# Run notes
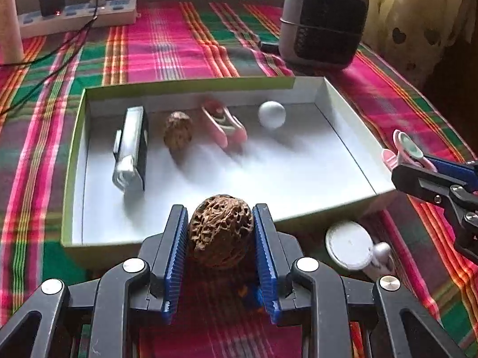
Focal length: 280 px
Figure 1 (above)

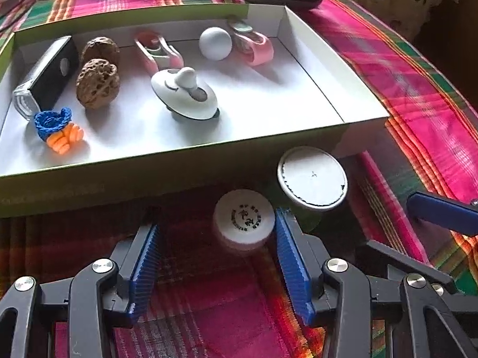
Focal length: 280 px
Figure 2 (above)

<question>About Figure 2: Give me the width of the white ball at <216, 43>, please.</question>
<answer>26 millimeters</answer>
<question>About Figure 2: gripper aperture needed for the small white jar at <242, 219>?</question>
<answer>27 millimeters</answer>
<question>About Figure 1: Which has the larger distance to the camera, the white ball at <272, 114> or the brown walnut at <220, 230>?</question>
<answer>the white ball</answer>
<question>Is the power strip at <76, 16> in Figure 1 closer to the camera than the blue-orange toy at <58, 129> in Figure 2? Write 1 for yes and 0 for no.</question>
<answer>0</answer>
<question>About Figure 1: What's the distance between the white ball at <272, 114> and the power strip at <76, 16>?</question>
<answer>358 millimeters</answer>
